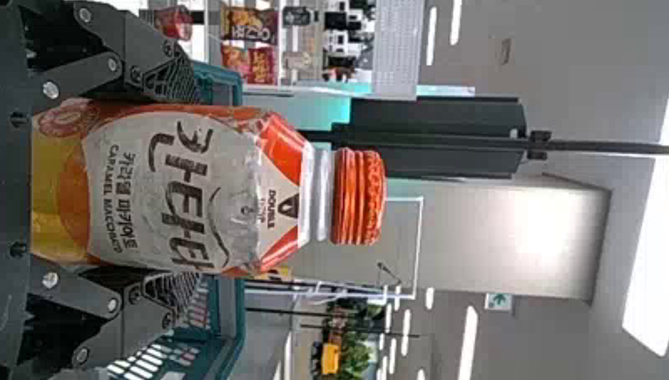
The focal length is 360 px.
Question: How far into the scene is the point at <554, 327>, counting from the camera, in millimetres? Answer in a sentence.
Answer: The distance from the camera to the point at <554, 327> is 2586 millimetres.

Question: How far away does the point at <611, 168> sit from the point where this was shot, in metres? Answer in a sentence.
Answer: Measured from the camera, the point at <611, 168> is 2.136 metres away.

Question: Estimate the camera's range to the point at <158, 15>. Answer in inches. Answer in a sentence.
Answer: The range from the camera to the point at <158, 15> is 56.3 inches.

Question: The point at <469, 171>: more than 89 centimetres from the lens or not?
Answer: yes

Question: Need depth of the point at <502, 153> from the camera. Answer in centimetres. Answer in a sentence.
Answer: In this image, the depth of the point at <502, 153> is roughly 146.3 centimetres.

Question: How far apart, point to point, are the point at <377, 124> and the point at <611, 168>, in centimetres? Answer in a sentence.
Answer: The estimated distance from the point at <611, 168> to the point at <377, 124> is 163.0 centimetres.

